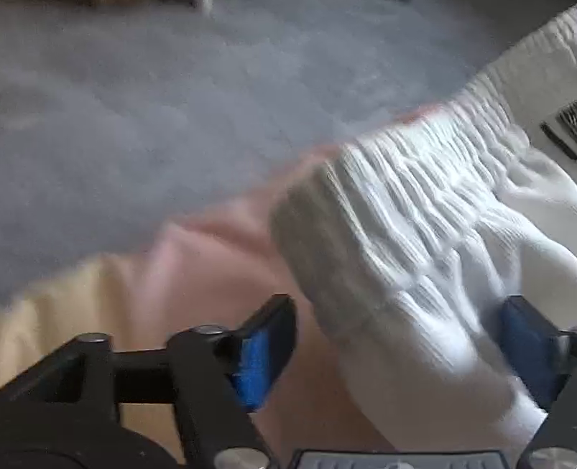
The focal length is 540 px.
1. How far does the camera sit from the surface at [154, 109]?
about 964mm
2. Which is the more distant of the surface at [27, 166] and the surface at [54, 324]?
the surface at [27, 166]
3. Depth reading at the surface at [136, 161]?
about 915mm
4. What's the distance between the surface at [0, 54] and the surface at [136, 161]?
about 383mm
